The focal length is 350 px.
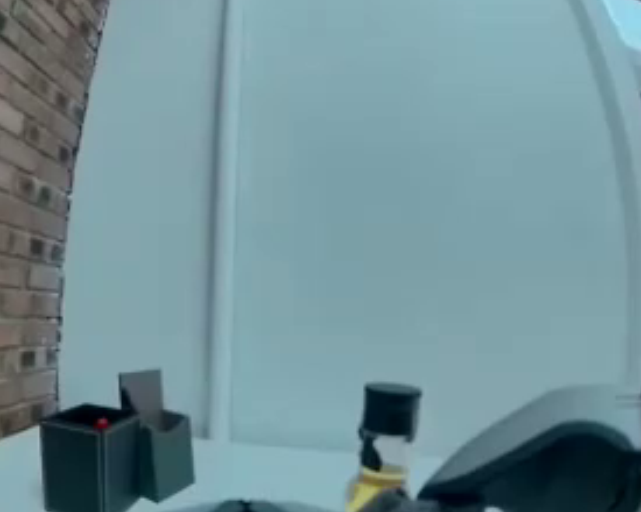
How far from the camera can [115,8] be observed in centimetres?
79.6

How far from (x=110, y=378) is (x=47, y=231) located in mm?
350

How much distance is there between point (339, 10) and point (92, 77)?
0.62 m

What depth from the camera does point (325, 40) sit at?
0.77 metres

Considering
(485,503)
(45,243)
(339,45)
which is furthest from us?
(339,45)

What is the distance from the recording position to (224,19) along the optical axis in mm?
762

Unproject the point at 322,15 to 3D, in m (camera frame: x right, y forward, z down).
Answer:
(0.029, 0.789, -0.569)

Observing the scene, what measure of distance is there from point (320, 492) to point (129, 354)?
46.2 cm

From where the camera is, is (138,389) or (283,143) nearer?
(138,389)

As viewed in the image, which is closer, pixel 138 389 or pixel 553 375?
pixel 138 389

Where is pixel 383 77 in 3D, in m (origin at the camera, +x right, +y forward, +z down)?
(0.143, 0.757, -0.382)

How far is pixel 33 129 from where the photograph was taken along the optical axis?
56.1 centimetres

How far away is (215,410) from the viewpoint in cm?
58.6

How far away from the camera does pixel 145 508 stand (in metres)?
0.30

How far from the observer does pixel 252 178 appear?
70.5 centimetres

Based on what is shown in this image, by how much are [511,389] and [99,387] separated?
2.766 ft

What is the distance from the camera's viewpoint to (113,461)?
0.893 feet
